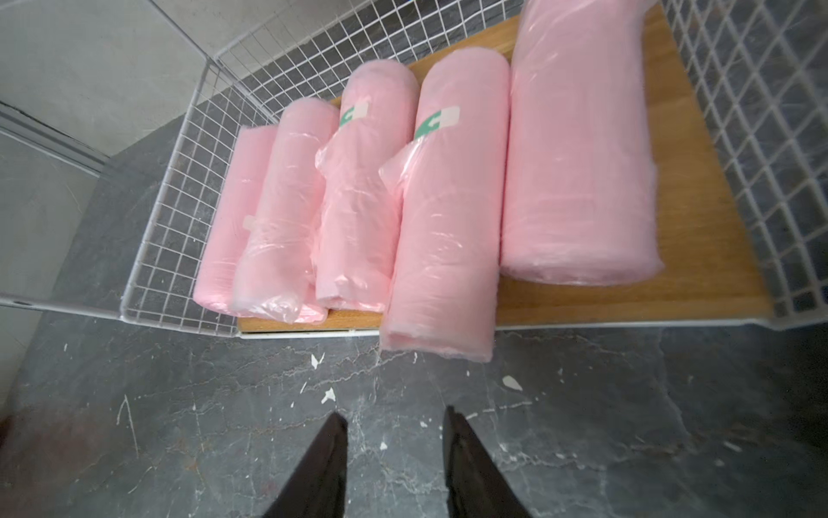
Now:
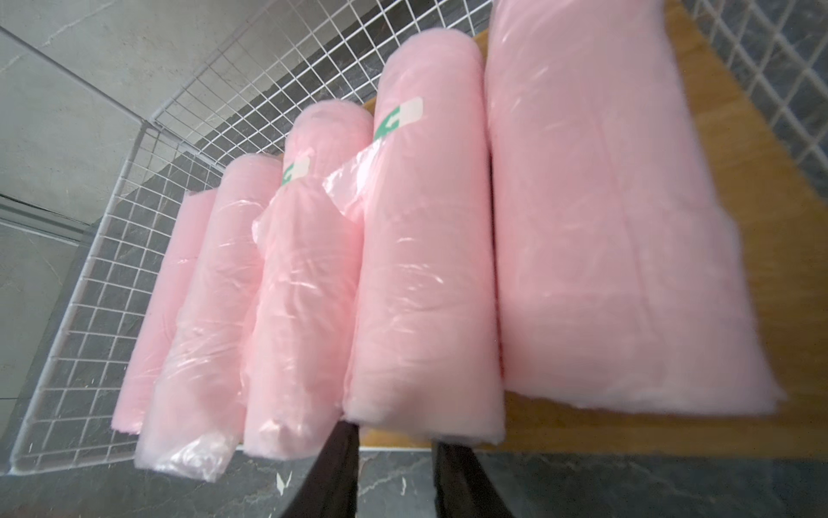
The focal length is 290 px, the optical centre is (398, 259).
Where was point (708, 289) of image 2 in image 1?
[629, 198]
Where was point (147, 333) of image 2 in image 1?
[219, 233]
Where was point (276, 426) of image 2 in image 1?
[346, 279]
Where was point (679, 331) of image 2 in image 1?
[608, 219]
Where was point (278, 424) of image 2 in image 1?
[347, 278]
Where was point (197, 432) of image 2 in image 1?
[278, 291]
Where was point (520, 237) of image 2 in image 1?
[524, 167]
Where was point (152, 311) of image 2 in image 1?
[222, 217]
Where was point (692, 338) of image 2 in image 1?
[615, 223]
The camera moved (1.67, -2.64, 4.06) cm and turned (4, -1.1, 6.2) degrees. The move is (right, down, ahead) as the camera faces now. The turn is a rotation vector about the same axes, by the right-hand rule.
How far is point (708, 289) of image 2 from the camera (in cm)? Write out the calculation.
Match in image 1: (629, 198)
Lens distortion: small
Corrected for the turn = (629, 198) rotated by (-4, 1.1, -6.2) degrees = (628, 193)
Parallax in y = 193 − 289 = -96 px
Pixels from centre = 193 − 259 = -66 px
Depth = (focal length × move down − pixels from centre × move ahead) ÷ parallax = (290 × (-2.64) − (-66) × 4.06) ÷ (-96) = (-765.6 − (-267.96)) ÷ (-96) = -497.64 ÷ (-96) = 5.2 cm
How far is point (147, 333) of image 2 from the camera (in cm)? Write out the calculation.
Match in image 1: (219, 233)
Lens distortion: small
Corrected for the turn = (219, 233) rotated by (-4, 1.1, -6.2) degrees = (226, 272)
Parallax in x = 226 − 147 = 79 px
Pixels from centre = 226 − 398 = -172 px
Depth = (focal length × move right − pixels from centre × move ahead) ÷ parallax = (290 × 1.67 − (-172) × 4.06) ÷ 79 = (484.3 − (-698.32)) ÷ 79 = 1182.62 ÷ 79 = 15.0 cm
